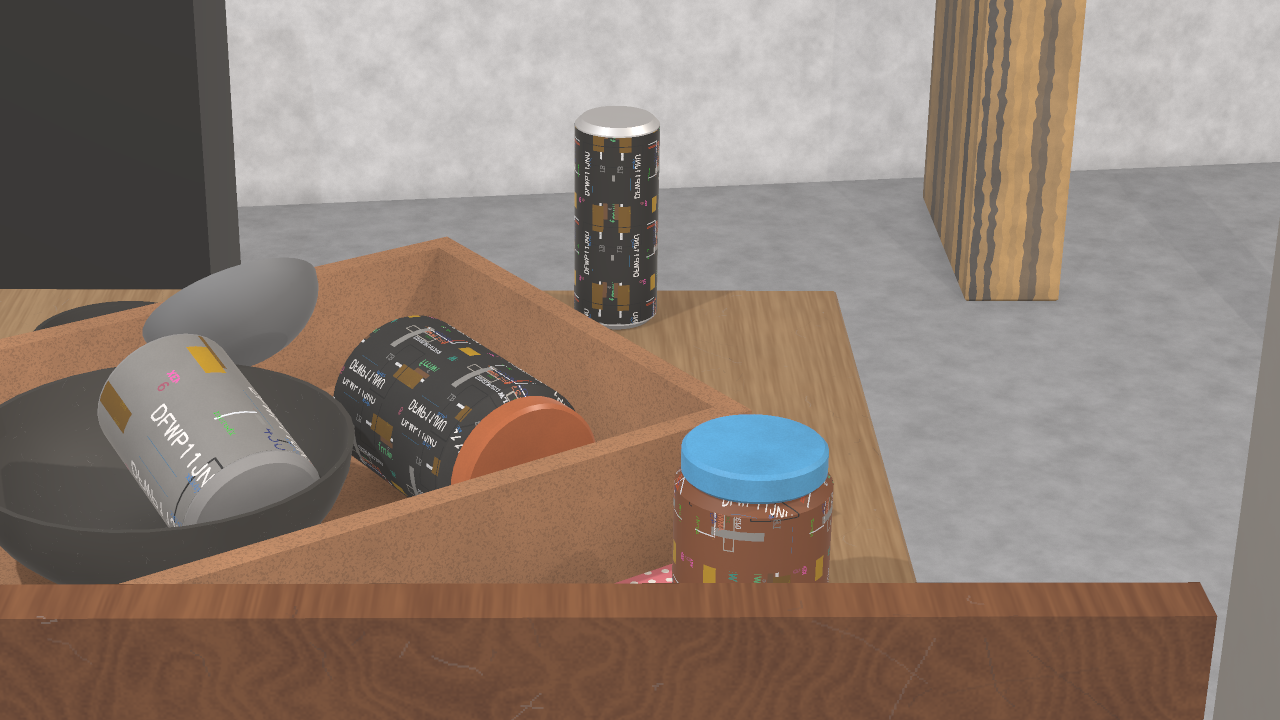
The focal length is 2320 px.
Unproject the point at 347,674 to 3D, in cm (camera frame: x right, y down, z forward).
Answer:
(-8.5, 9.1, 67.2)

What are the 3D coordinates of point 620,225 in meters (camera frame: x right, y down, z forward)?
(-0.012, -0.084, 1.440)

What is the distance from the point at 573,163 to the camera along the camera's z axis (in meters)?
4.395

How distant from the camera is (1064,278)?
159.38 inches

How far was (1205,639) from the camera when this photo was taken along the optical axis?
2.217 ft

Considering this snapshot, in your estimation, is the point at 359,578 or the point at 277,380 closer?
the point at 359,578

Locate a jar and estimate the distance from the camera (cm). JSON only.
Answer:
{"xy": [447, 408], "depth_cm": 116.9}

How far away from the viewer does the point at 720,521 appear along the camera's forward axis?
1078 mm

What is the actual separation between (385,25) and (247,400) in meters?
3.161

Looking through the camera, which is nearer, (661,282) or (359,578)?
(359,578)

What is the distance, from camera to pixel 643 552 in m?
1.177

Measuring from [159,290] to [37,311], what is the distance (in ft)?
0.264

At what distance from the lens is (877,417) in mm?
3516

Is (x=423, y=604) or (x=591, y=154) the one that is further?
(x=591, y=154)

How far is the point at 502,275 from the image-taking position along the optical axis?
1353mm

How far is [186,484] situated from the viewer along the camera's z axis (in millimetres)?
1105

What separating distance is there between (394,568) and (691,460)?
148 mm

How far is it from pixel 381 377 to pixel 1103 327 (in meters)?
2.789
